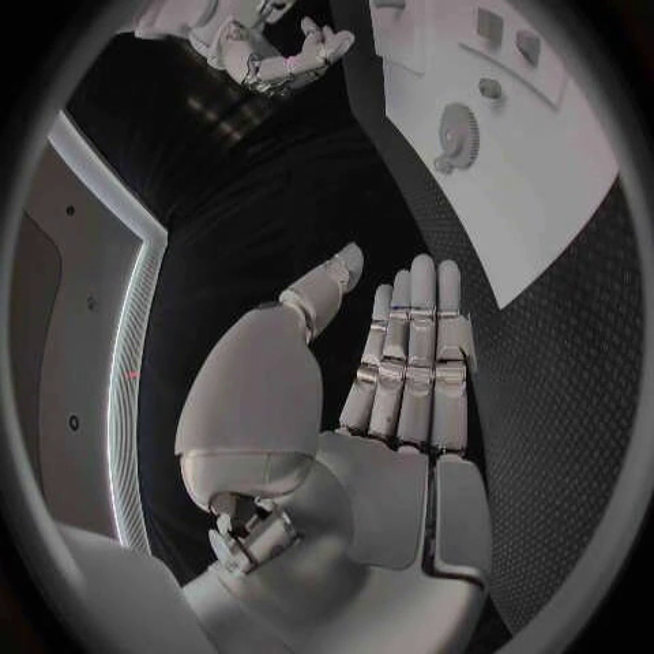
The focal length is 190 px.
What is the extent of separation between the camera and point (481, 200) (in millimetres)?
142

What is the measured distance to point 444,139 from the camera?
0.138 m

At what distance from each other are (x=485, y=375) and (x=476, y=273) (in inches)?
4.45

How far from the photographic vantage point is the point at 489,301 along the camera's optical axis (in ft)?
0.567

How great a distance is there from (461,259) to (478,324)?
0.248 ft

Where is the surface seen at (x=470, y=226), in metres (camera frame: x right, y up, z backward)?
(0.168, 0.097, -0.174)

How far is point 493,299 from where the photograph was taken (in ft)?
0.541

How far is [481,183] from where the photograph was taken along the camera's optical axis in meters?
0.132

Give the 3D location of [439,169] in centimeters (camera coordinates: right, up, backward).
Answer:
(13.2, 15.4, -17.3)

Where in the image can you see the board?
(545,179)

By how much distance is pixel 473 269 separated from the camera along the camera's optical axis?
192 millimetres

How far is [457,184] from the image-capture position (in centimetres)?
17.1

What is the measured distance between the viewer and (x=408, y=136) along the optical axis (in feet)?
0.766
